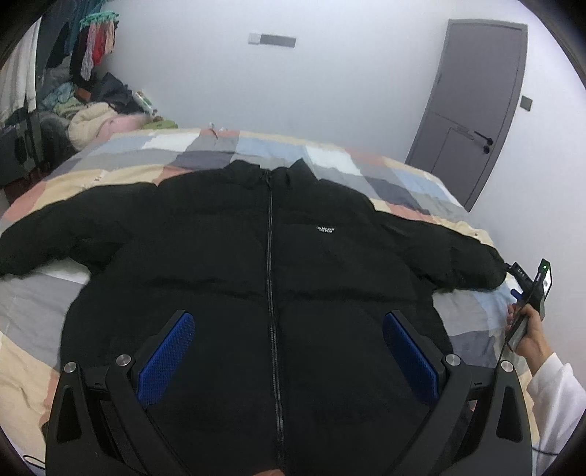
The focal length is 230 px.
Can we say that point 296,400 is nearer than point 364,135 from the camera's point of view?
Yes

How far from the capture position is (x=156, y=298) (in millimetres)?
230

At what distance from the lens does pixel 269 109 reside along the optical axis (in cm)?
153.0

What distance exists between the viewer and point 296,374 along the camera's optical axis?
0.634ft

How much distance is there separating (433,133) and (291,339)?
2.00m

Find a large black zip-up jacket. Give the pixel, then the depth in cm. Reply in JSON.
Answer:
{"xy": [227, 256], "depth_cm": 29.8}

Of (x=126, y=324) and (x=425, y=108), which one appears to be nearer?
(x=126, y=324)

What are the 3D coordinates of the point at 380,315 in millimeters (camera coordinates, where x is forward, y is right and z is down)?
(271, 123, 94)

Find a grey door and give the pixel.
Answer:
(472, 110)

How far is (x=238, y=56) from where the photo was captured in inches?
47.31

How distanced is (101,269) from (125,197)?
5.60 inches

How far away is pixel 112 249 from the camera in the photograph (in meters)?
0.27

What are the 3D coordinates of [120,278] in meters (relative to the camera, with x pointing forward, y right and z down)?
(0.243, -0.228, 0.046)

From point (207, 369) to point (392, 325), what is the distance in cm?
17.2

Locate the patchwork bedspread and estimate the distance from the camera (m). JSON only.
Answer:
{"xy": [205, 146], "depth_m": 0.682}

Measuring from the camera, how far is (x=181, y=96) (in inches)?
53.50

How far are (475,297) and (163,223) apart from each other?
26.03 inches

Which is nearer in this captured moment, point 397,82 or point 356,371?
point 356,371

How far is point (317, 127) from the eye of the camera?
1.65 meters

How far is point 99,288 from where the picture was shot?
22.8cm
